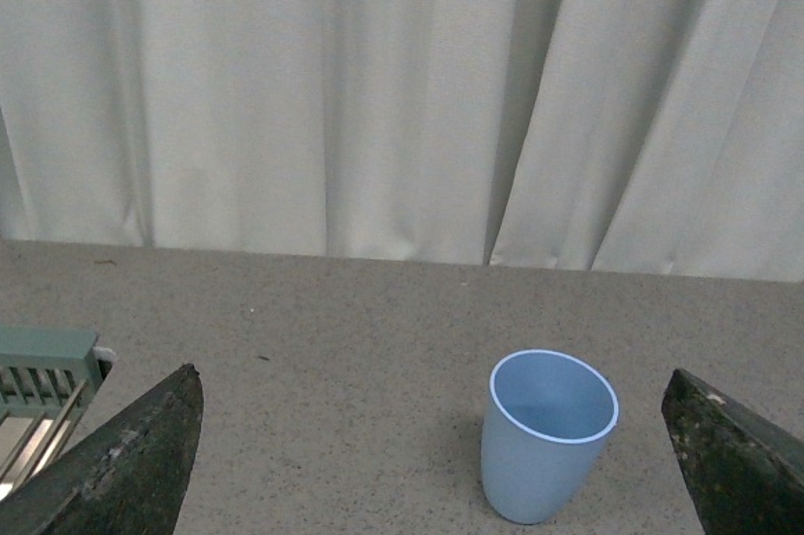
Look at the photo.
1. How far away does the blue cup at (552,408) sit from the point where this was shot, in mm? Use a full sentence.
The camera's distance to the blue cup at (552,408) comes out to 394 millimetres.
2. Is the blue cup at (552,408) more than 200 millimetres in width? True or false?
False.
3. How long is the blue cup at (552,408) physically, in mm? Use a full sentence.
The longest visible dimension of the blue cup at (552,408) is 116 millimetres.
